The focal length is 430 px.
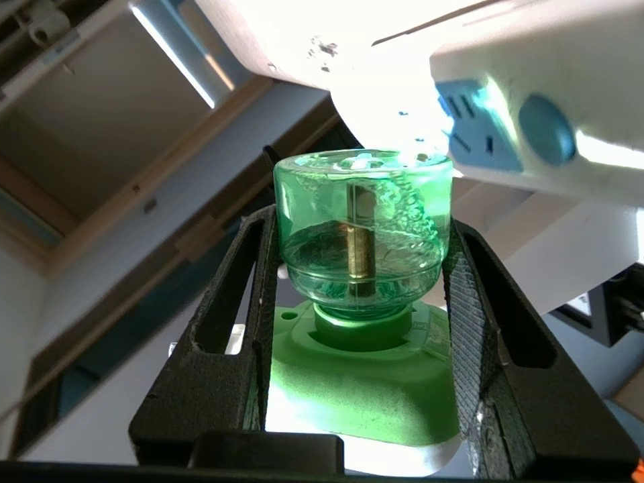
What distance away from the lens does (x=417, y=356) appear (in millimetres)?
116

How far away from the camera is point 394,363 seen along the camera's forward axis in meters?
0.114

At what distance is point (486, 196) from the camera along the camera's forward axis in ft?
1.519

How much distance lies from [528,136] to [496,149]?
18 millimetres

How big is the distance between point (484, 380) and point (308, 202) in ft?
0.185

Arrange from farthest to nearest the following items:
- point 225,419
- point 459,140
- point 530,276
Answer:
point 530,276, point 459,140, point 225,419

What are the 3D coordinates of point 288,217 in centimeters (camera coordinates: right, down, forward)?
(-0.9, -0.6, 11.3)

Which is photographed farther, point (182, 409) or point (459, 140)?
point (459, 140)

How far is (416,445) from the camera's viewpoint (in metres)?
0.108

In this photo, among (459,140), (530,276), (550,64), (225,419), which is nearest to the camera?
(225,419)

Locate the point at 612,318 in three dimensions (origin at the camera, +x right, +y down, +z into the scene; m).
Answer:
(0.345, 0.092, 0.505)

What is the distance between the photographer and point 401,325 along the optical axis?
11.9cm

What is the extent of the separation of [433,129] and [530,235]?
10.46 inches

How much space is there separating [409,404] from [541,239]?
0.321 meters

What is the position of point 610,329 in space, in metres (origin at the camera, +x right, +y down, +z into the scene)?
(0.348, 0.105, 0.513)

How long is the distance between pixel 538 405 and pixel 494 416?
1.1 centimetres

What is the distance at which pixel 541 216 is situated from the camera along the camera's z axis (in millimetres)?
387

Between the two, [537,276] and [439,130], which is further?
[537,276]

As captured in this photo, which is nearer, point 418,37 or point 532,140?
point 532,140

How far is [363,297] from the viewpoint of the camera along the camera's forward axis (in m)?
0.111

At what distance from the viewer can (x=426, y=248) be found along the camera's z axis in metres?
0.110

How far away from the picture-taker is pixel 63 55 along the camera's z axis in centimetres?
184.0

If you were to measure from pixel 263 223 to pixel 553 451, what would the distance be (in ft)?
0.278
